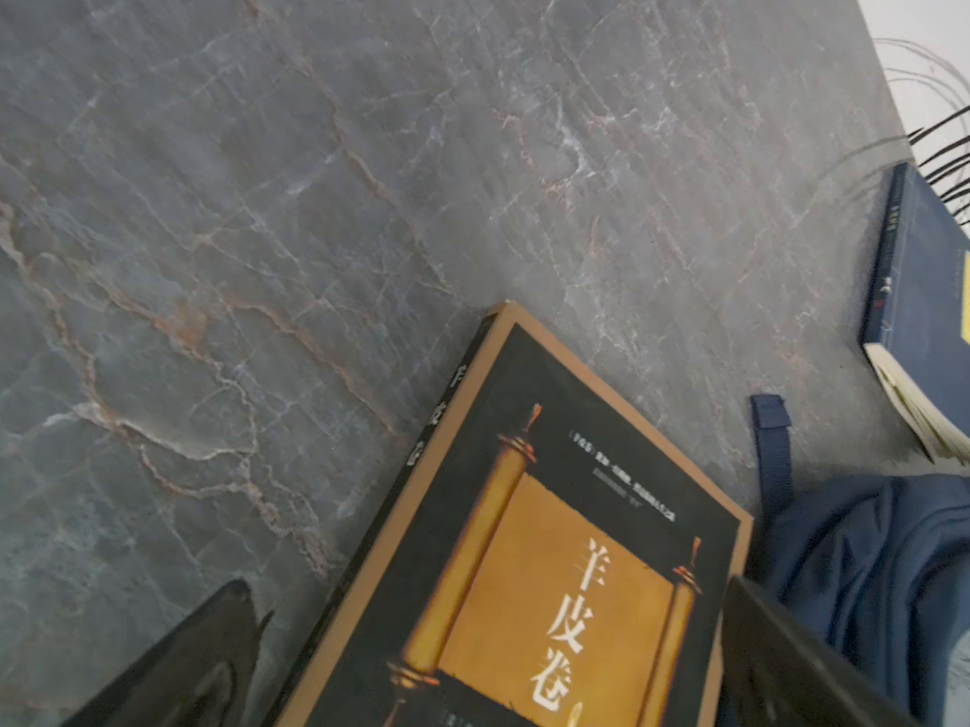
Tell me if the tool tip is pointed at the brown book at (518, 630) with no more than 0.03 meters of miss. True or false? false
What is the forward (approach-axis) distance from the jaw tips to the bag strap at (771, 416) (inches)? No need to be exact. 6
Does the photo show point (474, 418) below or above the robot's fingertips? above
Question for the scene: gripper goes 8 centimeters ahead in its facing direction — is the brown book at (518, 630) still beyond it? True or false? false
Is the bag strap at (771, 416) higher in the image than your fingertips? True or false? true
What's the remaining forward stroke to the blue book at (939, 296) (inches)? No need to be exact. 11
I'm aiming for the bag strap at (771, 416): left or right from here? right
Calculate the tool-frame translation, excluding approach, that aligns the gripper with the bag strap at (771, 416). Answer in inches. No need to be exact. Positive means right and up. (6, -3)
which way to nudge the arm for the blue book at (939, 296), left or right right
